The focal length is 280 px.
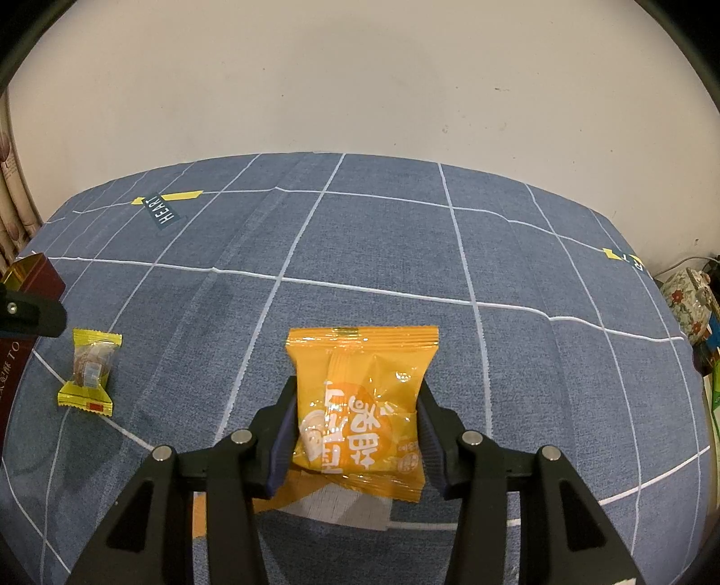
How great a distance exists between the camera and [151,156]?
13.57 inches

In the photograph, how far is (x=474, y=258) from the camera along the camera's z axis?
0.193m

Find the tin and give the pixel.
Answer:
(34, 272)

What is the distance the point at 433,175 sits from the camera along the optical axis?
0.289 meters

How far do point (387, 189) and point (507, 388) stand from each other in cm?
21.6

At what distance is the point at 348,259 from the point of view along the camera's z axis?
0.615ft

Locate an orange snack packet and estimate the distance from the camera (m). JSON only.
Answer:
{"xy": [362, 401], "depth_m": 0.097}

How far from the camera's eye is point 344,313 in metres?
0.157

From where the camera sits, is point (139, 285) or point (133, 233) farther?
point (133, 233)

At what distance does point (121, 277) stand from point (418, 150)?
1.199ft

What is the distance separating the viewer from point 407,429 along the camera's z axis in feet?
0.311

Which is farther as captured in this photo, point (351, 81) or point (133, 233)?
point (351, 81)

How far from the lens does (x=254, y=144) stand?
33.2 centimetres

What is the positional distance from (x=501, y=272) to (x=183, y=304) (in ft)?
0.740

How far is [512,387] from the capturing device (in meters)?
0.125

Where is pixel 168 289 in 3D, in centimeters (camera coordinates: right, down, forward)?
(-13.7, -1.6, 16.9)

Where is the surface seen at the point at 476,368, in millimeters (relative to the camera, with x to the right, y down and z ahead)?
(64, 30, 134)

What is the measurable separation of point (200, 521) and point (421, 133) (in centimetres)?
41.2

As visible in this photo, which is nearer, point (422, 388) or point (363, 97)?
point (422, 388)
